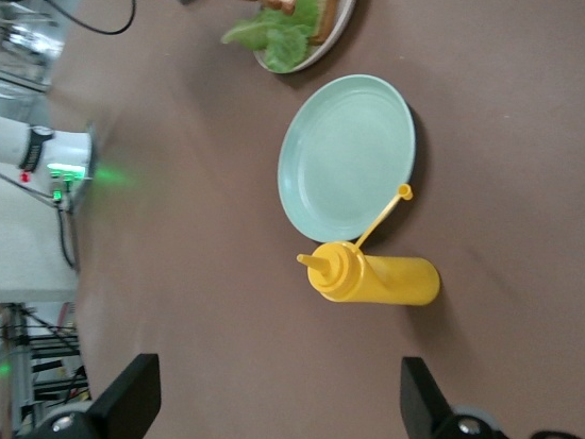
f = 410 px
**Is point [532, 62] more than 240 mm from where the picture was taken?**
Yep

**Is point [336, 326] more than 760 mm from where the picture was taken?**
Nope

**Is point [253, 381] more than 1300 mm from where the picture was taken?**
Nope

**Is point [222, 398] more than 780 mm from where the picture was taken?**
Nope

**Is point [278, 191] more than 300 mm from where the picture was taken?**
Yep

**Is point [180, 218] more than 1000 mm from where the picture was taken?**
Nope

